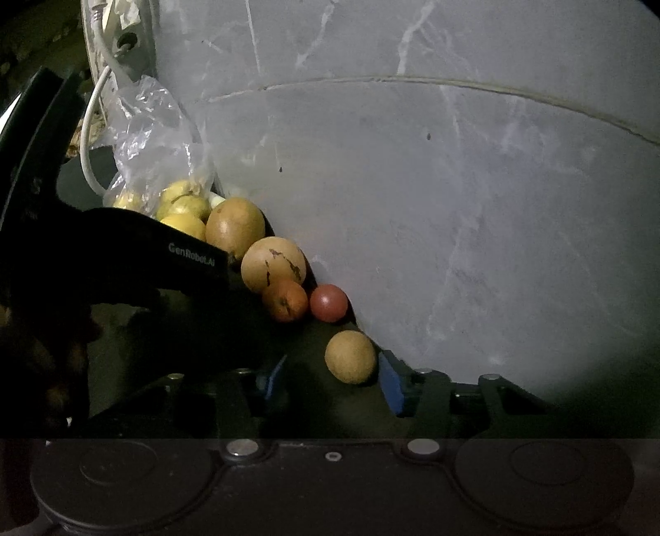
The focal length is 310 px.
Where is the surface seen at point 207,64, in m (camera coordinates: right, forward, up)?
(-0.114, 0.209, 0.197)

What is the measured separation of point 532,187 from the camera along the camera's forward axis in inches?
2.61

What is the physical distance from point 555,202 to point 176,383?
0.386 ft

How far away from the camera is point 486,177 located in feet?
0.26

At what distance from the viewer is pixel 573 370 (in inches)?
2.95

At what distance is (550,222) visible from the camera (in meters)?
0.07

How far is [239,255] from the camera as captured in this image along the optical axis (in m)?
0.23

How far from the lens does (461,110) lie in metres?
0.07

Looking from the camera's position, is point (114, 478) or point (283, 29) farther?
point (283, 29)

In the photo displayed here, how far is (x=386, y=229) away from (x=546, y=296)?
7.3 centimetres

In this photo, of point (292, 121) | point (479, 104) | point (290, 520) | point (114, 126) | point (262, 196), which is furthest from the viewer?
point (114, 126)

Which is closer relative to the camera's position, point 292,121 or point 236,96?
point 292,121

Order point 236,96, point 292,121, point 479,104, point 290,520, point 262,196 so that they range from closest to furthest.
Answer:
point 290,520, point 479,104, point 292,121, point 236,96, point 262,196

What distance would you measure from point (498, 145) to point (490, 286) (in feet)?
0.16

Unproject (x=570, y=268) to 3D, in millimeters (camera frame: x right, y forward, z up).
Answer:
(64, 66, 4)

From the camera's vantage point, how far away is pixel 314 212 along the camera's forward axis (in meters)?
0.18

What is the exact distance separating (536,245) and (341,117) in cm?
9.2

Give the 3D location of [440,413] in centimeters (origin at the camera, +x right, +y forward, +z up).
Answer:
(2.7, 7.0, -3.3)

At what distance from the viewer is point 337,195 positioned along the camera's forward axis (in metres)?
0.15

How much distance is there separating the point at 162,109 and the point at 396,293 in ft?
1.29

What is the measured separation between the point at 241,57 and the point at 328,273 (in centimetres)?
16.1

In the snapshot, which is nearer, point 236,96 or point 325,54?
point 325,54

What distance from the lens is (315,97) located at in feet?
0.40
